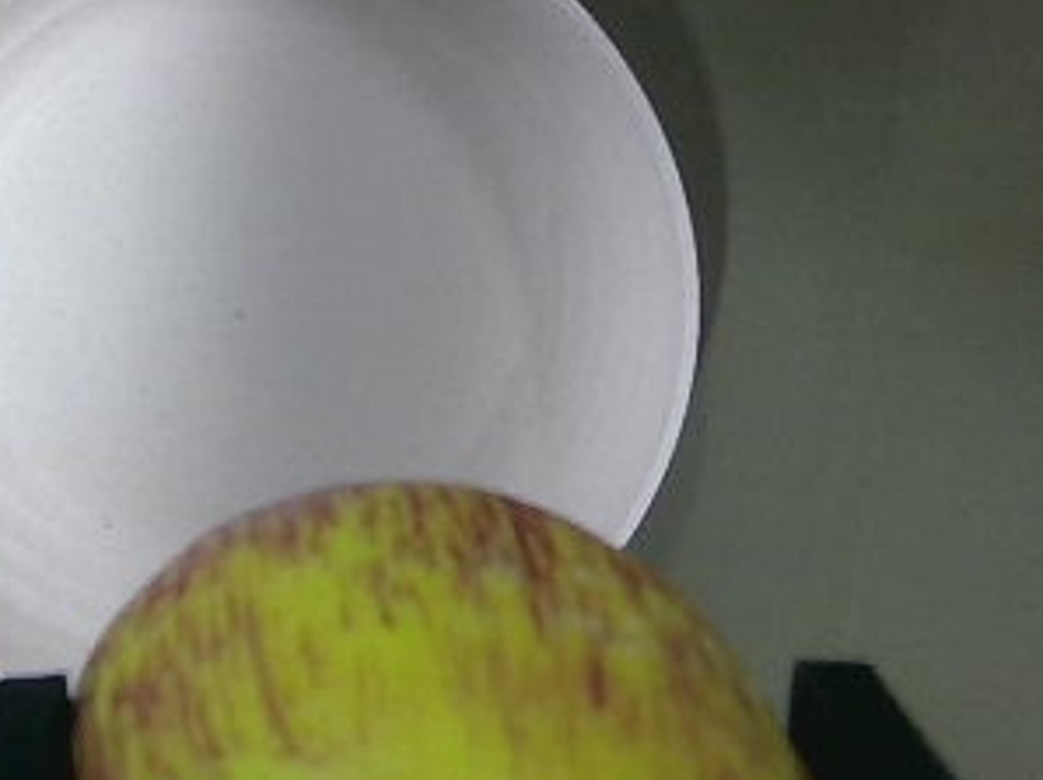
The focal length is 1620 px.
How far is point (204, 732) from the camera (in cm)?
12.2
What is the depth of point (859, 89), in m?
0.352
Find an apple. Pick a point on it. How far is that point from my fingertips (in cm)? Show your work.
Where the fingertips would meet: at (425, 743), depth ~ 16.0 cm
Apple: at (411, 743), depth ~ 11.7 cm
Forward = object depth - fingertip depth = 11.7 - 16.0 = -4.3 cm
Right of the fingertips ~ -0.4 cm
Down from the fingertips ~ -1.6 cm
Straight-line distance = sqrt(forward**2 + right**2 + down**2) = sqrt((-4.3)**2 + (-0.4)**2 + (-1.6)**2) = 4.6 cm
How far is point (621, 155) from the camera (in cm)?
33.7
